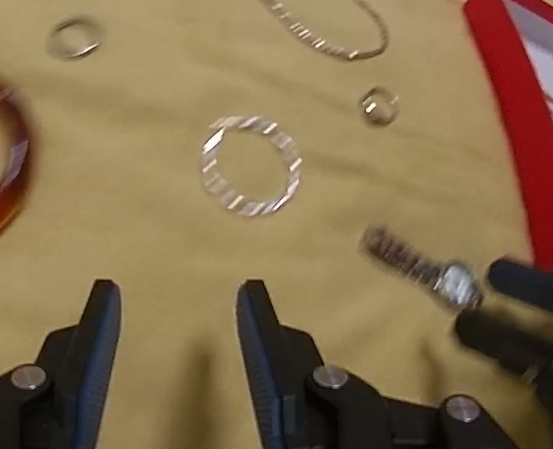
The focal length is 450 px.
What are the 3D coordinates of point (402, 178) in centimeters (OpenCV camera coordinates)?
(6.0, -2.0, 20.7)

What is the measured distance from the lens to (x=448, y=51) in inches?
10.20

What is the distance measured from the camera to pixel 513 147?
250 millimetres

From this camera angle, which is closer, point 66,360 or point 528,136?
point 66,360

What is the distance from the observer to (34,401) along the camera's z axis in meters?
0.068

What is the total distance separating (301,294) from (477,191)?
0.121 m

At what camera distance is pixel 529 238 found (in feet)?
0.764

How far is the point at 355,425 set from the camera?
0.073 metres

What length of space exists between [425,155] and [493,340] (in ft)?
0.331

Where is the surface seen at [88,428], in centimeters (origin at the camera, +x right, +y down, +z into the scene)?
(-3.3, 3.9, 7.3)

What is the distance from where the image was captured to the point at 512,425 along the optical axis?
0.187 metres

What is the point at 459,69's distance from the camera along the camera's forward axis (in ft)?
0.841

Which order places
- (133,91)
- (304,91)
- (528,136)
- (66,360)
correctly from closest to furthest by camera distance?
(66,360), (133,91), (304,91), (528,136)

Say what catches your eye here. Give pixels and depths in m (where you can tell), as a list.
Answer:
- twisted silver bracelet (251, 166)
- silver watch (423, 267): 0.196 m
- red box (509, 91): 0.253 m

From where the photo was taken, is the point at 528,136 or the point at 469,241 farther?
the point at 528,136

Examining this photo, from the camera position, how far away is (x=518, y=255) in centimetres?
22.4

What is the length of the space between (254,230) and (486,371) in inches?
5.24

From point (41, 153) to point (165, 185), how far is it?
0.048 m
